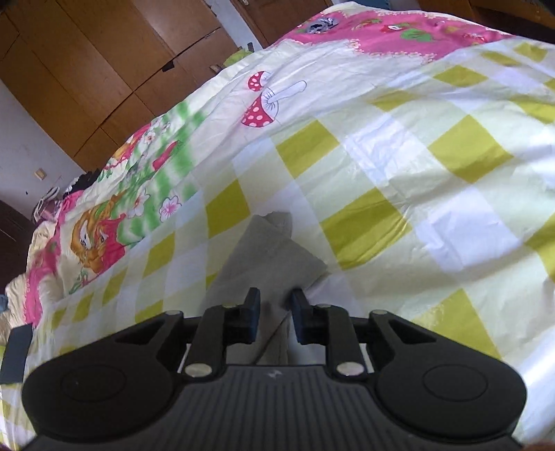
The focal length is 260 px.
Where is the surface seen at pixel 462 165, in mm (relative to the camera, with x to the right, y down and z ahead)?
(143, -50, 151)

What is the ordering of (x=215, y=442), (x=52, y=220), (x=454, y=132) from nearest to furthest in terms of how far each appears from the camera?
(x=215, y=442)
(x=454, y=132)
(x=52, y=220)

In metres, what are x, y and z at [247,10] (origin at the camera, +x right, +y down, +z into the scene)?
(-0.226, -2.030, 1.714)

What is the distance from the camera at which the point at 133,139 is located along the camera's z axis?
0.80 m

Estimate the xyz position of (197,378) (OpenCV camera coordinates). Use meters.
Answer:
(-0.018, 0.035, 0.053)

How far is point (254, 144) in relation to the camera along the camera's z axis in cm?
31.0

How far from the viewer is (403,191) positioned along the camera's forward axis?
17.0 cm

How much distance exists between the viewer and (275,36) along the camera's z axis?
1955mm

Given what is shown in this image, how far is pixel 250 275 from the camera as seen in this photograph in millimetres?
173

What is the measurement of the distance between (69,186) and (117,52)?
1.04 m

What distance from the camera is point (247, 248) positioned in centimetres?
19.0

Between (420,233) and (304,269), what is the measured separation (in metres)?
0.08

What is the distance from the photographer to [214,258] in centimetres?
24.0

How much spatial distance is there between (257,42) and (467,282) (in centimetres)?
257.7

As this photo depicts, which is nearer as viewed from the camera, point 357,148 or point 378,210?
point 378,210

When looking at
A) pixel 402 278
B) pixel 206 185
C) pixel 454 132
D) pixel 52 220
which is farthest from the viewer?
pixel 52 220

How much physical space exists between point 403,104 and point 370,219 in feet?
0.46

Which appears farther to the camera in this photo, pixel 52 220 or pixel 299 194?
pixel 52 220

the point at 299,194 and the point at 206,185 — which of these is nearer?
the point at 299,194

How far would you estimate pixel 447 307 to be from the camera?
4.40 inches

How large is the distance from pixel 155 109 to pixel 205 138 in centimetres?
169.5

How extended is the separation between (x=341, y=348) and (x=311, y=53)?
1.797ft

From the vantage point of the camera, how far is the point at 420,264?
13.6cm
